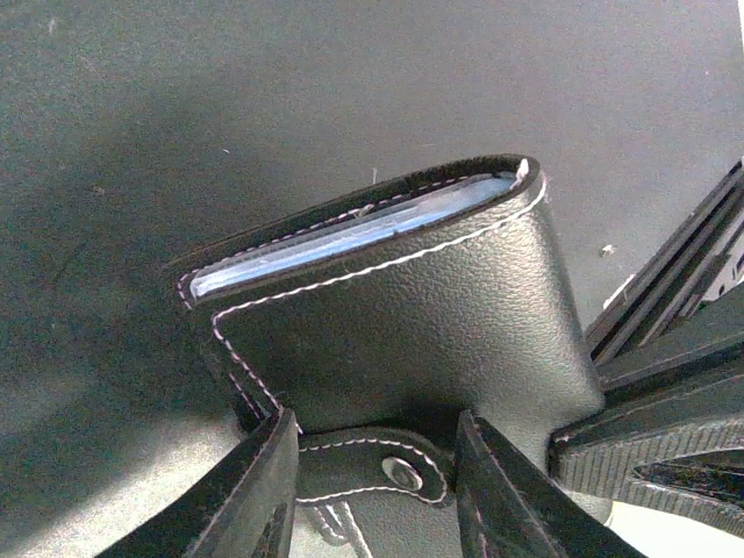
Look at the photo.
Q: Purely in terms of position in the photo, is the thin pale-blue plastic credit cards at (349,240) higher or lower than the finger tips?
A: Higher
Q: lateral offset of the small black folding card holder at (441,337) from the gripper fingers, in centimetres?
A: Right 1.2cm
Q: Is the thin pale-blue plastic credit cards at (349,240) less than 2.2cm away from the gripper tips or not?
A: No
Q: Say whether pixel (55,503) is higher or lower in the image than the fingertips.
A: Lower
